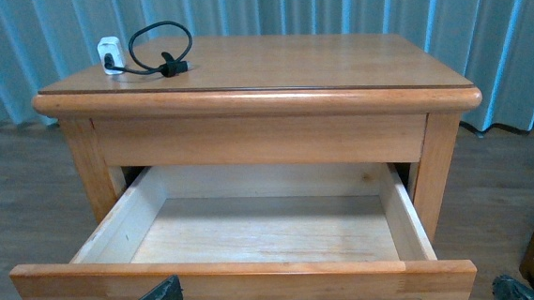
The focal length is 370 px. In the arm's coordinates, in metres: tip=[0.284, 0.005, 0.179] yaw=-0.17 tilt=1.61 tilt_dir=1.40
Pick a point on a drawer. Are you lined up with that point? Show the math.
Drawer: pixel (359, 277)
Going straight down, the gripper lands: below the image
Error right in the image ~ 0.033 m
Error up in the image ~ 0.152 m
Image right, in the arm's axes = (cos(yaw), sin(yaw)) = (cos(-0.17), sin(-0.17)) = (0.986, -0.169)
Image up, in the arm's axes = (-sin(yaw), cos(yaw)) = (0.169, 0.986)
Move = error right * image right + error up * image up = 0.033 * (0.986, -0.169) + 0.152 * (0.169, 0.986) = (0.058, 0.144) m
Target = tip + move = (0.284, 0.005) + (0.058, 0.144) = (0.342, 0.149) m
Length of the move = sqrt(0.058**2 + 0.144**2) = 0.155 m
Lined up (within 0.02 m)? 0.155 >= 0.02, so no
